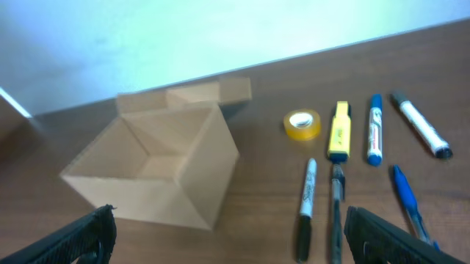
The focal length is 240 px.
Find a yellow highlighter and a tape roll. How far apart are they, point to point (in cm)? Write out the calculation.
Yellow highlighter: pixel (340, 136), depth: about 33.2 cm
Tape roll: pixel (302, 125), depth: about 37.9 cm
Difference across the image: about 4.3 cm
Depth difference = 37.9 - 33.2 = 4.7 cm
Total distance = sqrt(difference across the image^2 + depth difference^2) = sqrt(4.3^2 + 4.7^2) = 6.4 cm
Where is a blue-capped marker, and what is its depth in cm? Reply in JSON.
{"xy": [374, 150], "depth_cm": 29.6}
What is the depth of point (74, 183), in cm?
31.3
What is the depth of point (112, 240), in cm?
9.2
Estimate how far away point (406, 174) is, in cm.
27.5
